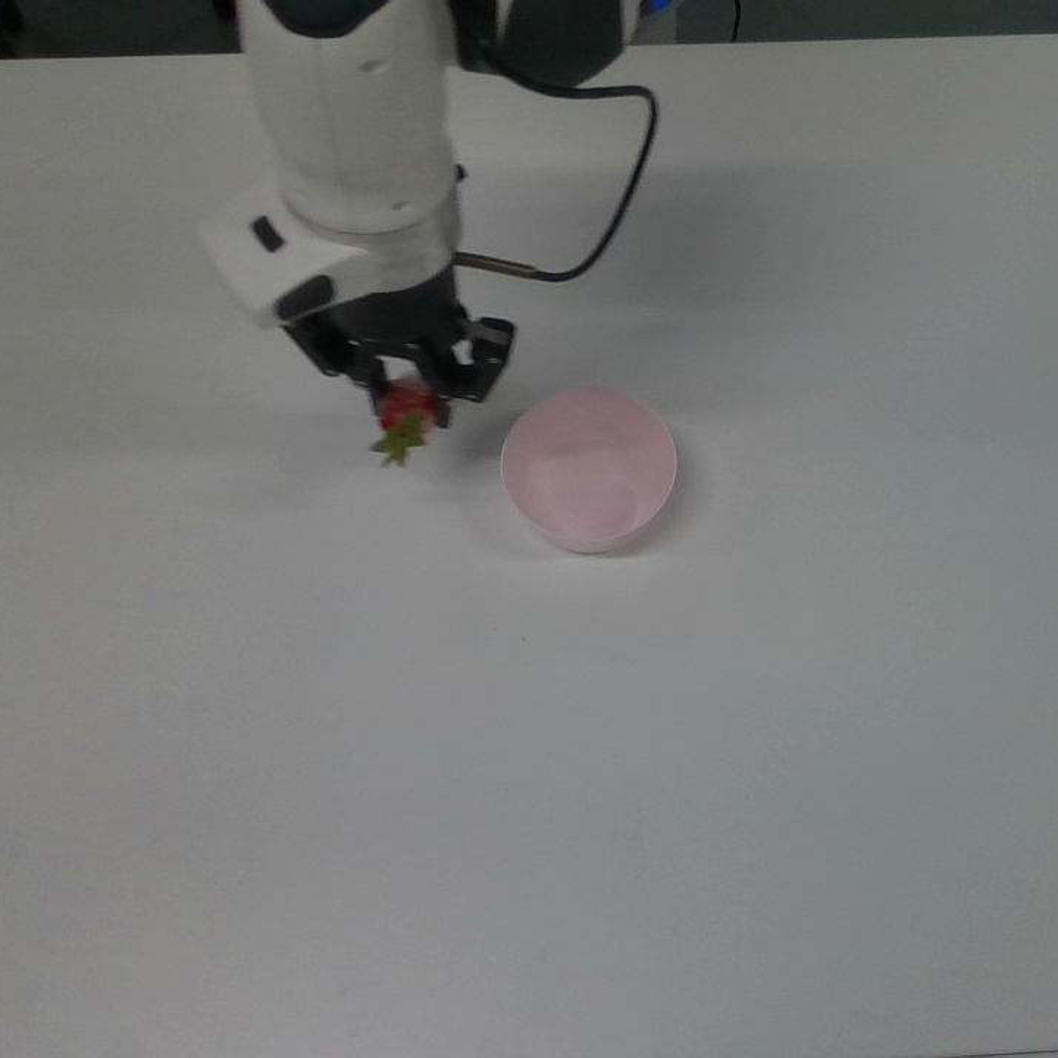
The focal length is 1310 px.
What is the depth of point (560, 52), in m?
0.629
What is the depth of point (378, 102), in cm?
56.0
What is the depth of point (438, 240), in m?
0.662
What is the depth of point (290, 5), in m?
0.529
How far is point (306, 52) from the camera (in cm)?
53.6
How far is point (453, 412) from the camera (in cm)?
83.9
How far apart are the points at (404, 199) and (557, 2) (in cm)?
11.6
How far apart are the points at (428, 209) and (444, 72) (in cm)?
7.1
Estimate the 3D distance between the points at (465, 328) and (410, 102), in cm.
20.2
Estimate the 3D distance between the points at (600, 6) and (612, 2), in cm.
0.7
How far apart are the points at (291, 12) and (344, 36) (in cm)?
2.2
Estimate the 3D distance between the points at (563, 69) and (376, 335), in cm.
18.0
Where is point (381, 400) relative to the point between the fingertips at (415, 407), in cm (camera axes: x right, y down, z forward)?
-1.9, -0.3, -1.4
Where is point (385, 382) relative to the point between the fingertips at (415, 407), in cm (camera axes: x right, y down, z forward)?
-1.7, -1.5, -1.0
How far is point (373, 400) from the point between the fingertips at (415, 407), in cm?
3.1
